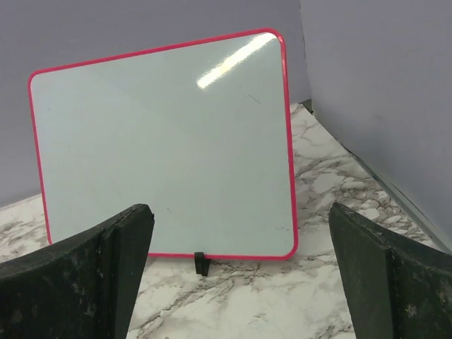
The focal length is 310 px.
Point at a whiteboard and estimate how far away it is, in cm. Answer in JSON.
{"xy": [162, 120], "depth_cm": 42.8}
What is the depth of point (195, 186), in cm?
42.8
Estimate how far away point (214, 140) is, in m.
0.413
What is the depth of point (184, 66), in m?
0.410
